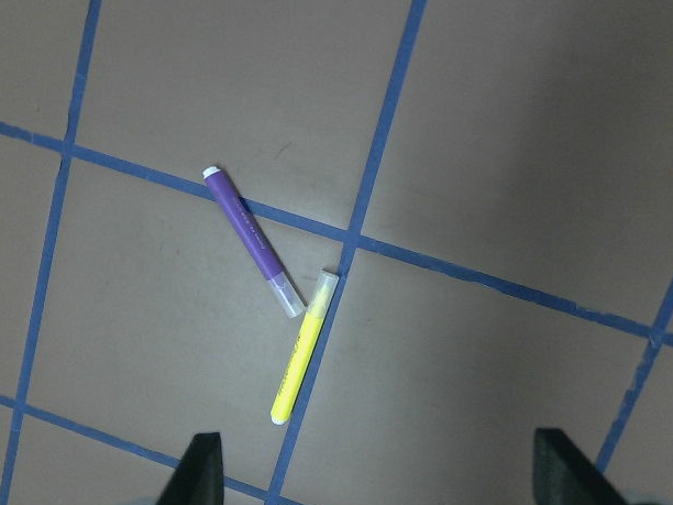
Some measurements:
Along the camera's viewing axis, the spot at (45, 502) is 19 in out.
The spot at (363, 336) lies at roughly 16 in from the camera.
The segment joining the spot at (47, 120) and the spot at (194, 457) has a length of 15 in.
In camera coordinates, the spot at (599, 189) has a depth of 15 in.
The spot at (471, 269) is at a depth of 15 in.
Taking depth into account, the spot at (471, 269) and the spot at (599, 189) are 4 in apart.
The camera sees the spot at (47, 120) at a depth of 16 in.
